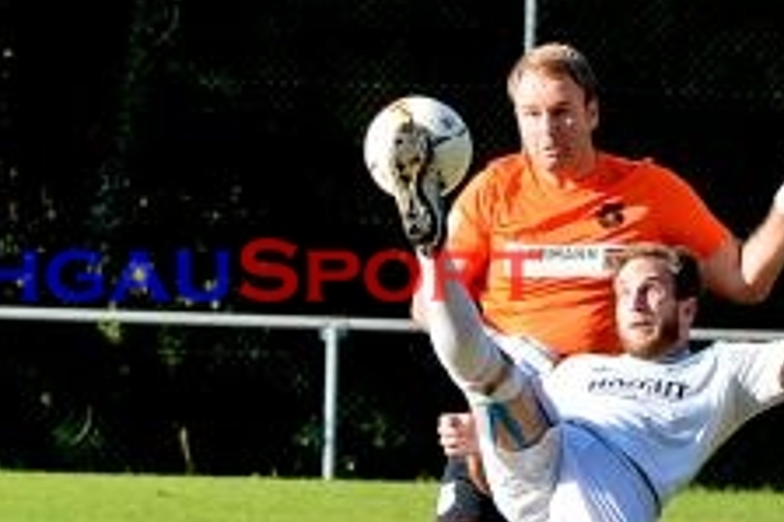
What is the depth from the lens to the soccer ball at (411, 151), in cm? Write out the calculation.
Edge pixels: (362, 146), (473, 146)
Actual size across the view: about 22.2 cm
Apparent size = 473 - 362 = 111 px
Focal length: about 7540 px
Depth = focal length * actual size / apparent size = 7540 * 22.2 / 111 = 1508.0 cm
